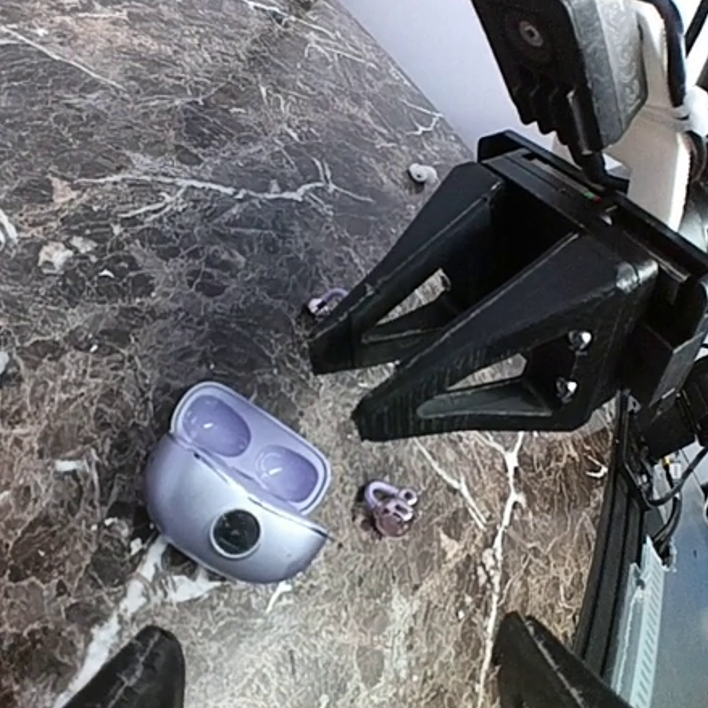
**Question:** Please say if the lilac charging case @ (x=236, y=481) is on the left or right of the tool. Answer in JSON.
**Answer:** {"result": "left"}

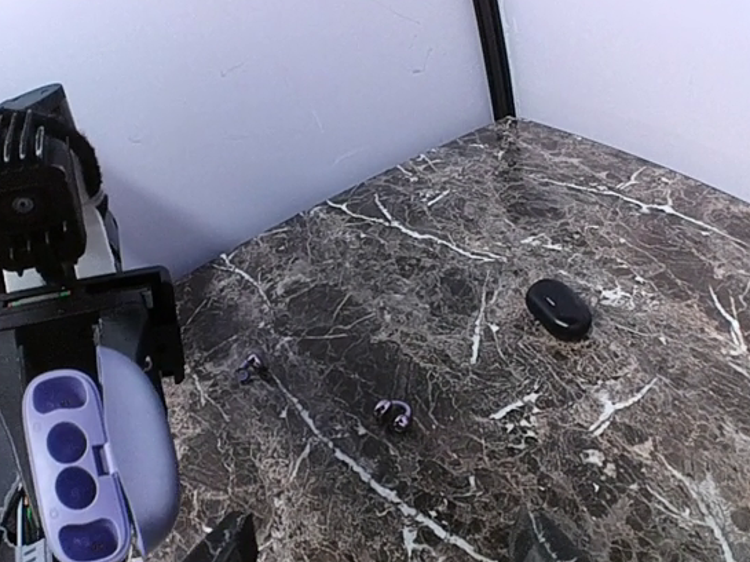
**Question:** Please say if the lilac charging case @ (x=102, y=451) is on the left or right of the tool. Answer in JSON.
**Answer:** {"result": "left"}

